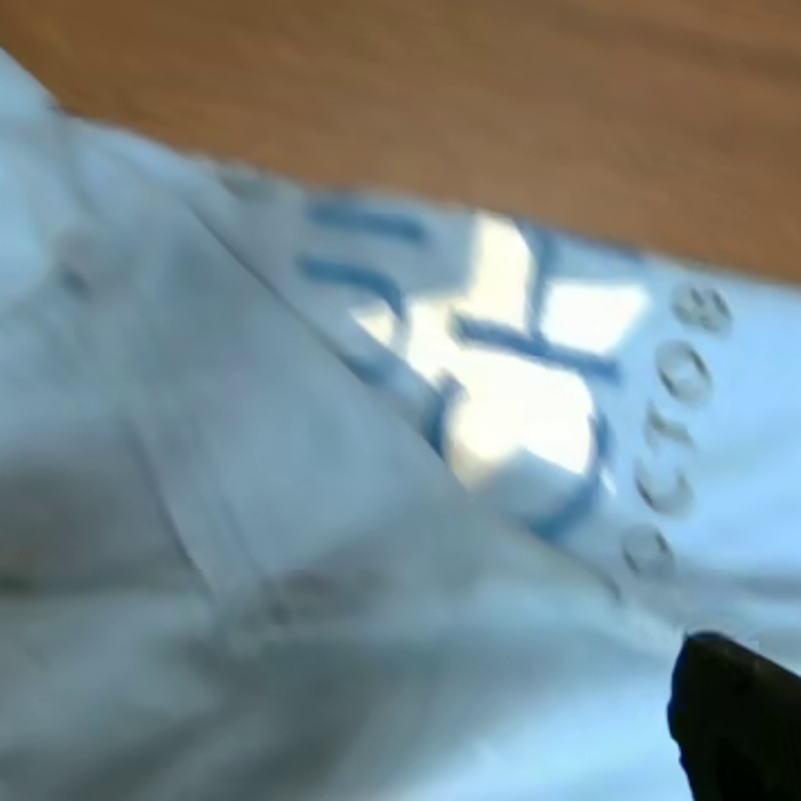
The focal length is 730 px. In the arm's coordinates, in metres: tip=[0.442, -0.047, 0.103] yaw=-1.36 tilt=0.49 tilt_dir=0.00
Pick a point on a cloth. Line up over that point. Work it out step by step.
Cloth: pixel (288, 448)
Spot straight below the gripper: (286, 530)
Offset right in the image ≈ 0.000 m
Offset up in the image ≈ 0.024 m
Image right, in the arm's axes = (cos(yaw), sin(yaw)) = (cos(-1.36), sin(-1.36)) = (0.209, -0.978)
Image up, in the arm's axes = (-sin(yaw), cos(yaw)) = (0.978, 0.209)
Move = offset right * image right + offset up * image up = 0.000 * (0.209, -0.978) + 0.024 * (0.978, 0.209) = (0.023, 0.005) m
New position = tip + move = (0.442, -0.047) + (0.023, 0.005) = (0.465, -0.042) m
Distance to move = sqrt(0.023^2 + 0.005^2) = 0.024 m
Lined up before moving (within 0.02 m)? 0.024 >= 0.02, so no
